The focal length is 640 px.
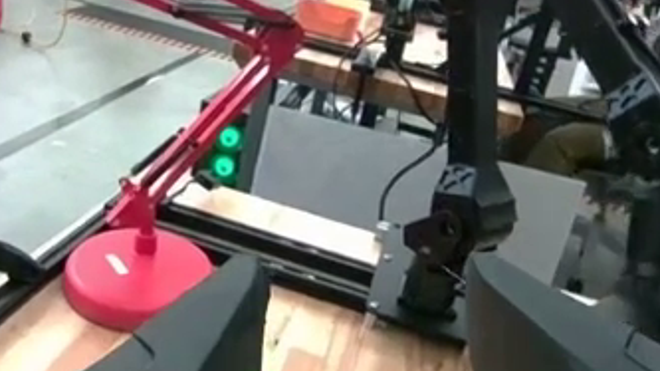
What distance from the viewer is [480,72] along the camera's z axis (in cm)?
62.5

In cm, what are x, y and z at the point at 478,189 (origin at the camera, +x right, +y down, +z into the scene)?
(14.3, 0.4, 62.3)

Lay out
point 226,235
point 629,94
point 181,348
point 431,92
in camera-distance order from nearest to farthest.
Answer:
point 181,348, point 629,94, point 226,235, point 431,92

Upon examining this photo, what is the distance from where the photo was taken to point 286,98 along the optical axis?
1865mm

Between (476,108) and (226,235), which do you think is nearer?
(476,108)

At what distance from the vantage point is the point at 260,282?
9.4 centimetres

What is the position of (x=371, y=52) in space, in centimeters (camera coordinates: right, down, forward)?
(11.7, -37.9, 183.1)

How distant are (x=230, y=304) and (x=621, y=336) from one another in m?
0.048

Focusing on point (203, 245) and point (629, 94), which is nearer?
point (629, 94)

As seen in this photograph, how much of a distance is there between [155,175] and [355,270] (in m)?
0.258

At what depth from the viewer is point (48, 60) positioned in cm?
396.1

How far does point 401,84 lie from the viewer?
5.603 feet

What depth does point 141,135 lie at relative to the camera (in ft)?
10.598

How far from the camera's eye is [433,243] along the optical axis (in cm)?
65.5

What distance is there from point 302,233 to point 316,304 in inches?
5.39

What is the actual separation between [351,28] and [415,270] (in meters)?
1.445

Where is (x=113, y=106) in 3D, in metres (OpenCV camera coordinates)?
(-1.200, -0.440, 3.518)

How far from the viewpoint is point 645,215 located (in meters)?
0.506

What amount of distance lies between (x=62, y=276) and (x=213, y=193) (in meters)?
0.258

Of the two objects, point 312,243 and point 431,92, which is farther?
point 431,92

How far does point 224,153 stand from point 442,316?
1.654 m

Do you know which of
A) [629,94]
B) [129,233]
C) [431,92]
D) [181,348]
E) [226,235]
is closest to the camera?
[181,348]

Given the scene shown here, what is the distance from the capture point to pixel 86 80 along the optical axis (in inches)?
148.93
